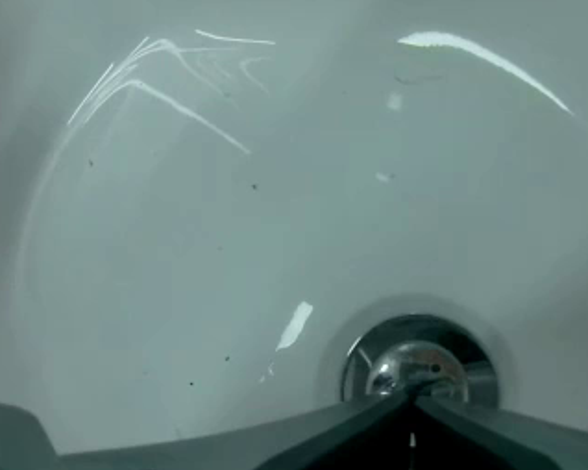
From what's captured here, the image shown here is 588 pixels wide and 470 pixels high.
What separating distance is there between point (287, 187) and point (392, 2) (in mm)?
132

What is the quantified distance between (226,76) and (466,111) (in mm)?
167

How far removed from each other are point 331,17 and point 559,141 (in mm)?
165

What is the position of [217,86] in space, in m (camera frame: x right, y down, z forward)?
(-0.061, -0.106, 0.204)

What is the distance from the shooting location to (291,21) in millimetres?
189

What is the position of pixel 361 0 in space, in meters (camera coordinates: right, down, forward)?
(0.030, -0.155, 0.156)

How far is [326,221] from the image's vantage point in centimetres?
14.7

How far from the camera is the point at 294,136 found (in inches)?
6.57

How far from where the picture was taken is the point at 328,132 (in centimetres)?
15.7

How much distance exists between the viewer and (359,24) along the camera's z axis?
0.515 feet

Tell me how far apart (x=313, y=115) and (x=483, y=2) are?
12.2 centimetres

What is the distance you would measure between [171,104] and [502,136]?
23.4 cm

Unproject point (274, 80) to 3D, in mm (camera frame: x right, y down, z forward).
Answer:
(-18, -101, 183)

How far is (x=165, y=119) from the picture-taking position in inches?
8.65

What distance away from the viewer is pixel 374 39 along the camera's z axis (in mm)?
150

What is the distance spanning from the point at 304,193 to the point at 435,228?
2.86 inches

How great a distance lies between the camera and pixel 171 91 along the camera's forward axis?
0.748 ft

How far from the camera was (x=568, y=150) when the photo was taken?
0.089 meters
